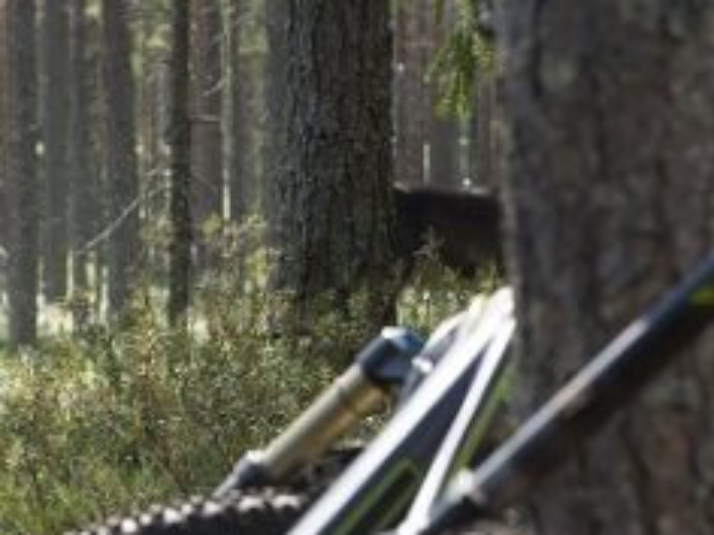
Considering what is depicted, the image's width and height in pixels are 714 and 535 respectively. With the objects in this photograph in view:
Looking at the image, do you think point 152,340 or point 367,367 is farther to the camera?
point 152,340

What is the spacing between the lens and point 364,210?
31.0 ft

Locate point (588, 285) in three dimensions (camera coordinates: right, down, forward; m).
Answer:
(0.33, 0.03, 2.82)

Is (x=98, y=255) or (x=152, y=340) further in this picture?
(x=98, y=255)

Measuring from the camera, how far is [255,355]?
8162 millimetres

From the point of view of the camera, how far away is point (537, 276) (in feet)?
9.39

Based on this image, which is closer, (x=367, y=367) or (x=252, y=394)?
(x=367, y=367)

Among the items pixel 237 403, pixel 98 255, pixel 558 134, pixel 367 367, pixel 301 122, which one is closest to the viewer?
pixel 558 134

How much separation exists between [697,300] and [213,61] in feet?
116

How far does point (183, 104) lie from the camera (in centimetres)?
1655

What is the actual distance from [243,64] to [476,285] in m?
34.3

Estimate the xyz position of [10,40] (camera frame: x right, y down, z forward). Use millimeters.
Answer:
(-6562, -4330, 35542)

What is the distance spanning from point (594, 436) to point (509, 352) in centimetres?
45

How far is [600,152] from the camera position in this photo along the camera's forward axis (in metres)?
2.78

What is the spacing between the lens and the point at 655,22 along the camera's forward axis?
2.76 metres

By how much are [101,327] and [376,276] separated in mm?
1391

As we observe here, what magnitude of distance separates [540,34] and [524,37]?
0.09ft

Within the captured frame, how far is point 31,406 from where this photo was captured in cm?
913

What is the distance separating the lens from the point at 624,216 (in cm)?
278

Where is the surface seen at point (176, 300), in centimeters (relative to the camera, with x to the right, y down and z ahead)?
(-138, 25, 1445)

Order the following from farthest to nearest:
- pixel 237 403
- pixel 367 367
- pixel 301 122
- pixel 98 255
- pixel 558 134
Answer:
pixel 98 255 → pixel 301 122 → pixel 237 403 → pixel 367 367 → pixel 558 134

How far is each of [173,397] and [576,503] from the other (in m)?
5.47

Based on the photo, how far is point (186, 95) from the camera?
16539mm
